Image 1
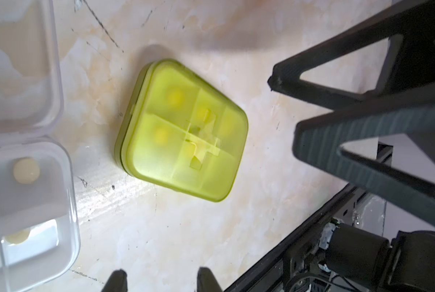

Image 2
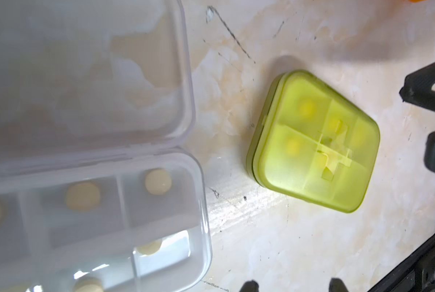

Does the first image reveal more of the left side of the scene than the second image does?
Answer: No
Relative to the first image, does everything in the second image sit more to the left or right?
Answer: Right
